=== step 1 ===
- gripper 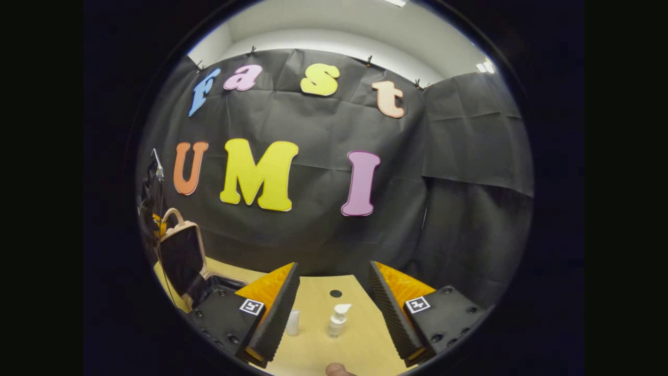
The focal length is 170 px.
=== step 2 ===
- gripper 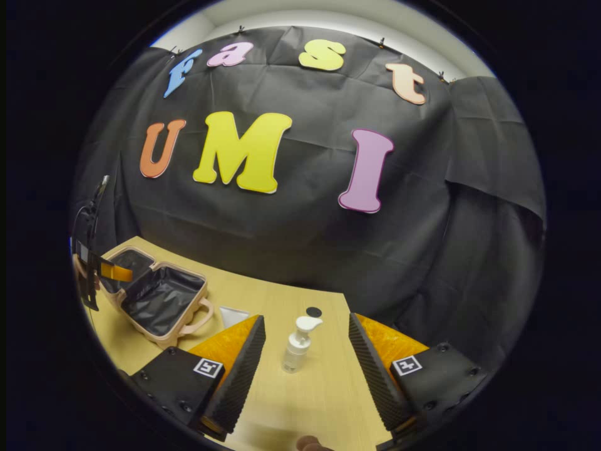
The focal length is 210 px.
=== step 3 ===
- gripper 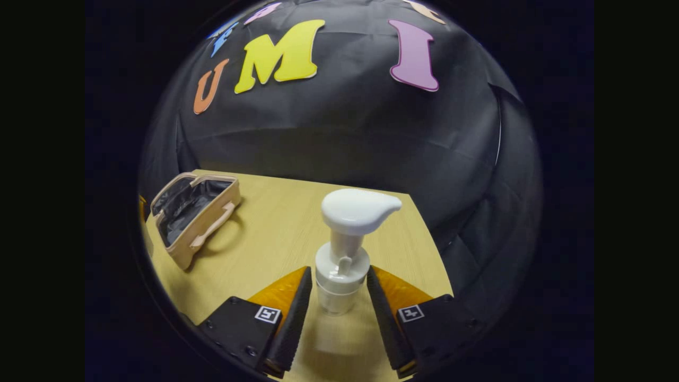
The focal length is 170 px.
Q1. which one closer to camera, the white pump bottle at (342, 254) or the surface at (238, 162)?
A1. The white pump bottle at (342, 254) is nearer.

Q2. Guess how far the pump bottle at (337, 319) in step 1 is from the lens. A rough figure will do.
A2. About 14 in from the camera.

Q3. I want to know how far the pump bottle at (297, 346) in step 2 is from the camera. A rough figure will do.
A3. About 13 in.

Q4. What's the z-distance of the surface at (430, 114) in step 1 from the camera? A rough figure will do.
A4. The depth is 31 in.

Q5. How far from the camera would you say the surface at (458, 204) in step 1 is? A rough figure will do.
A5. The surface at (458, 204) in step 1 sits about 28 in away.

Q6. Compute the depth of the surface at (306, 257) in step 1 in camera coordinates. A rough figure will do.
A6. It's roughly 30 in from the lens.

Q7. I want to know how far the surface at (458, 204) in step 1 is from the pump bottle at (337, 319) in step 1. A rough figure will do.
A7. Roughly 32 in.

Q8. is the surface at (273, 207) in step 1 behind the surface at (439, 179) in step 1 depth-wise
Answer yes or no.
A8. No.

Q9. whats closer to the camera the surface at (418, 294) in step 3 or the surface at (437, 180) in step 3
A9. The surface at (418, 294) in step 3 is nearer the lens.

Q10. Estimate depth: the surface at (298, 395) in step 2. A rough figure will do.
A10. Somewhere near 12 in.

